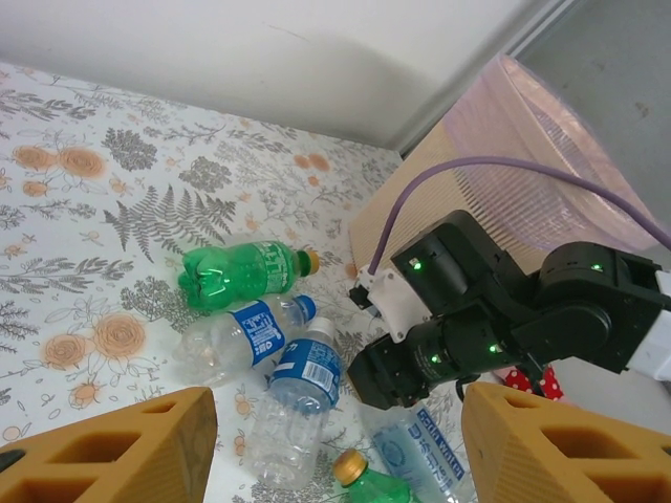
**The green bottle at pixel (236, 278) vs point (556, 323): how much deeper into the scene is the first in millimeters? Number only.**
135

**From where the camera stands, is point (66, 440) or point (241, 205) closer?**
point (66, 440)

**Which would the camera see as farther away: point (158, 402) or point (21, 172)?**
point (21, 172)

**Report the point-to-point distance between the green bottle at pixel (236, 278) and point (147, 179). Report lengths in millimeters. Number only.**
170

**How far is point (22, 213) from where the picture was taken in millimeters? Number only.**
362

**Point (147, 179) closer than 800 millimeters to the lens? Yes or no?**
yes

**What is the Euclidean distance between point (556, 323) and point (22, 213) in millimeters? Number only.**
436

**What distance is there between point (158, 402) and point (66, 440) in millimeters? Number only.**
17

